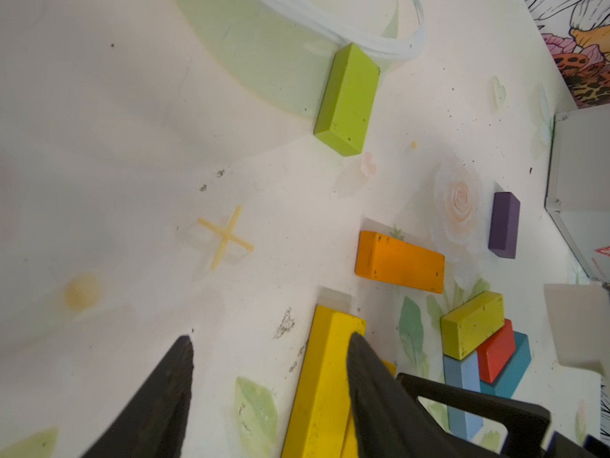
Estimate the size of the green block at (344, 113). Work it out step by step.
Physical span ≈ 6.4 cm
Edge pixels: (335, 150), (362, 50)
Apparent span = √((362 - 335)² + (150 - 50)²) = 104 px
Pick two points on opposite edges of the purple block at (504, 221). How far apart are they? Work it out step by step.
Physical span ≈ 6.5 cm
Edge pixels: (501, 257), (507, 192)
Apparent span = √((507 - 501)² + (257 - 192)²) = 65 px
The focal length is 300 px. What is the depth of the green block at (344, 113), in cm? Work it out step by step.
Depth = focal length × physical span / apparent span = 300 × 6.4 / 104 = 18.5 cm
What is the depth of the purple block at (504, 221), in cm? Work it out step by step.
Depth = focal length × physical span / apparent span = 300 × 6.5 / 65 = 30.0 cm
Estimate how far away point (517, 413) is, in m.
0.167
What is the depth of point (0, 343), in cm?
10.0
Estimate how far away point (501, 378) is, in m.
0.275
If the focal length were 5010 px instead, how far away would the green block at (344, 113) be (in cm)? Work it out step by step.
Depth = focal length × physical span / apparent span = 5010 × 6.4 / 104 = 308.3 cm
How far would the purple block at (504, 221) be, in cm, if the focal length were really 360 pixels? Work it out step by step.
Depth = focal length × physical span / apparent span = 360 × 6.5 / 65 = 36.0 cm
